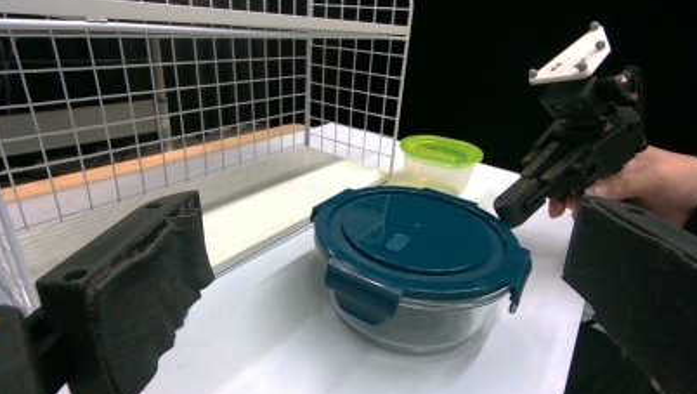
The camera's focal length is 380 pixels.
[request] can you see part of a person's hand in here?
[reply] yes, on the right
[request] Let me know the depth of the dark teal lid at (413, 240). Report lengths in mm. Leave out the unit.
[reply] 266
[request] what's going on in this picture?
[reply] a glass container with a dark teal lid sits on a white table between two black gripper jaws, with a white wire rack, a green-lidded tub and a hand near another black gripper around it.
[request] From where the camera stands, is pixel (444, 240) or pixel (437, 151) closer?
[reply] pixel (444, 240)
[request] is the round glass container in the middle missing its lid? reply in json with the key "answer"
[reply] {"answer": "no"}
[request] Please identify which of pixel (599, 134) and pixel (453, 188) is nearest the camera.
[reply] pixel (599, 134)
